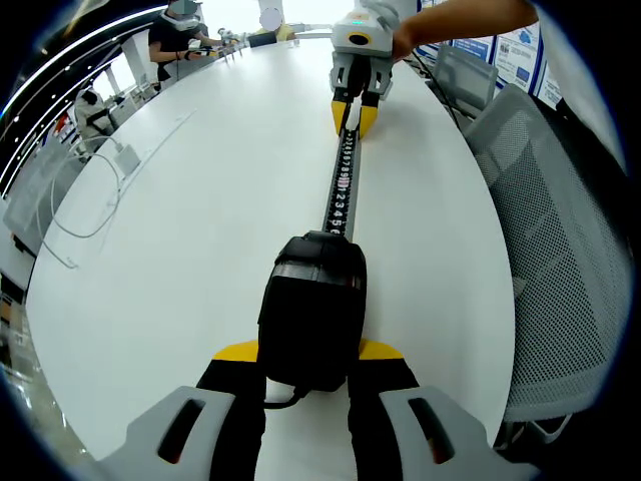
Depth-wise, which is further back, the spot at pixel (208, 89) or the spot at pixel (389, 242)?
spot at pixel (208, 89)

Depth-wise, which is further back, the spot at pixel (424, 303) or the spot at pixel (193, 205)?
spot at pixel (193, 205)

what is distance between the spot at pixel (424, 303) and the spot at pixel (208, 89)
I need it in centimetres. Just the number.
78.2

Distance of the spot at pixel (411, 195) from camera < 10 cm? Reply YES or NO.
NO

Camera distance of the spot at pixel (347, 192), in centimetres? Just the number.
21.0

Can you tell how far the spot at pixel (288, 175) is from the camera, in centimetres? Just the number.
23.7

